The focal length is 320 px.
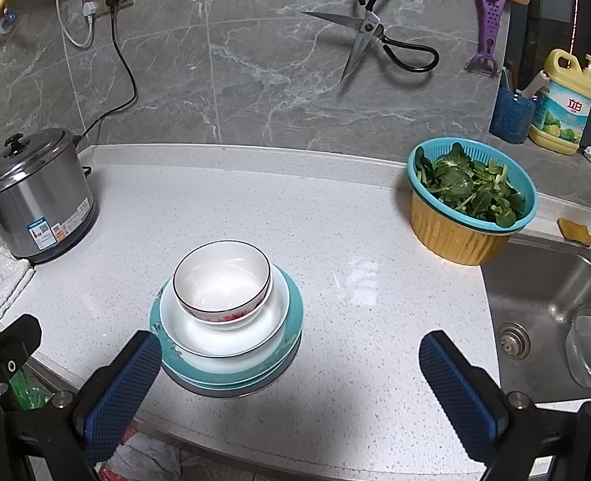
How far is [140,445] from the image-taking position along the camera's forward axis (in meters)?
0.935

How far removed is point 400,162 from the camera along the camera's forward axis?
0.685 m

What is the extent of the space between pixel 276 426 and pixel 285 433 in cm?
1.4

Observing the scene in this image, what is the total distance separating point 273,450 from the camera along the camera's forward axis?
0.311m

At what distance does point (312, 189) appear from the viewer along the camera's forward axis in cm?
70.6

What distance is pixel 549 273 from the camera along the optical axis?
2.066 feet

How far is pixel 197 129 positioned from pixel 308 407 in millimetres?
665

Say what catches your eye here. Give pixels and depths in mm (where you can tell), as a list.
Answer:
- sink (585, 313)
- white plate (227, 336): 377 mm
- white bowl (222, 280): 405 mm
- steel rice cooker (35, 195): 446 mm

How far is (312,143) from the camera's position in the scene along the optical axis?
27.70 inches

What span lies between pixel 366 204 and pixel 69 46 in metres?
0.925

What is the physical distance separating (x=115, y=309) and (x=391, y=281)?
46.6 cm

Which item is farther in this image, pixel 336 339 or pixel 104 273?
pixel 104 273

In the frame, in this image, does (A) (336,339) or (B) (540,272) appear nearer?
(A) (336,339)

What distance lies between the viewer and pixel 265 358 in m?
0.364

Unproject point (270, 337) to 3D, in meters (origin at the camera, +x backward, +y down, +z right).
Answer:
(-0.356, 0.114, -0.028)

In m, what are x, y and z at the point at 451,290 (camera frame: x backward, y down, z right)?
(-0.492, 0.085, 0.268)

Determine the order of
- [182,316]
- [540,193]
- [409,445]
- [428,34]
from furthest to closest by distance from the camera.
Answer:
[540,193] → [428,34] → [182,316] → [409,445]

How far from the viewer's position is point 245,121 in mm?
694
